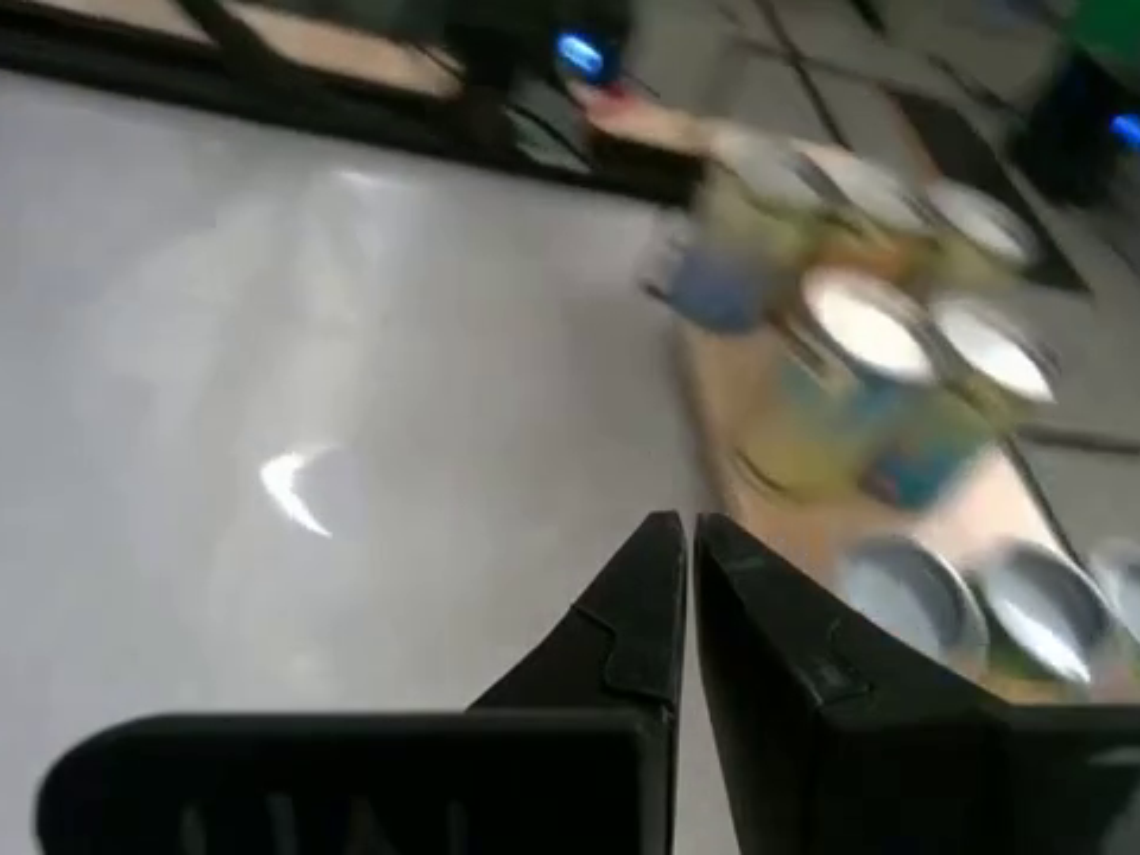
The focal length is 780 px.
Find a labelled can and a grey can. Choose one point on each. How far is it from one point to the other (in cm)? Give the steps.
Labelled can: pixel (996, 364), depth ≈ 35.8 cm
Grey can: pixel (1043, 602), depth ≈ 33.0 cm
Difference in the image plane ≈ 10.4 cm
Depth difference = 35.8 - 33.0 = 2.8 cm
Distance = √(difference in the image plane² + depth difference²) = √(10.4² + 2.8²) = 10.8 cm
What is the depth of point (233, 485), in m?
0.363
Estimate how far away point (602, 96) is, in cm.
69.7
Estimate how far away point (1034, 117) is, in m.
3.539
